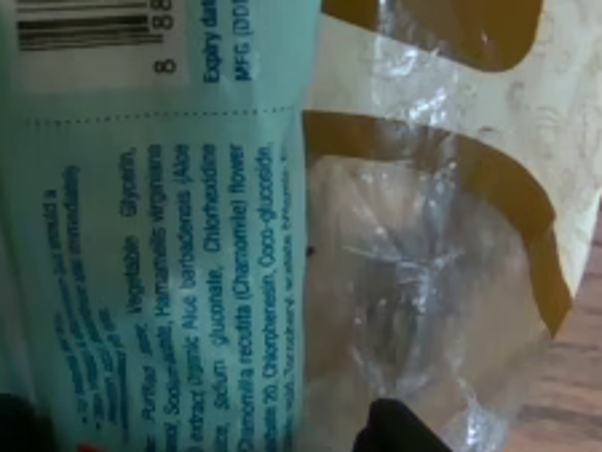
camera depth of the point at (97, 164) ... 0.08 m
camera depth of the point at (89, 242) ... 0.08 m
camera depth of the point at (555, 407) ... 0.15 m
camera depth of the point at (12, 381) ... 0.09 m
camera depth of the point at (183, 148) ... 0.08 m
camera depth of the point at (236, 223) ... 0.08 m
